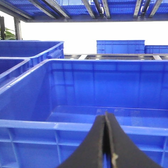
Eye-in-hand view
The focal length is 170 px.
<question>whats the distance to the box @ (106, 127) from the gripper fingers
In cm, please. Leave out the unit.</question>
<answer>2.3</answer>
